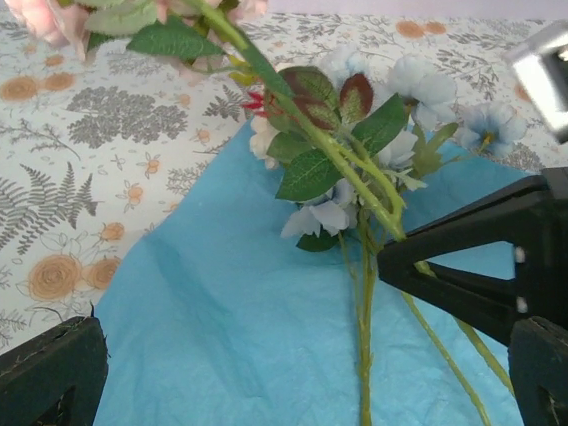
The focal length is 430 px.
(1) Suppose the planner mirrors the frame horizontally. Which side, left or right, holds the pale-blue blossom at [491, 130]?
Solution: left
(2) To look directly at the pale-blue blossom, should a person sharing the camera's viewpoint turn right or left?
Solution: right
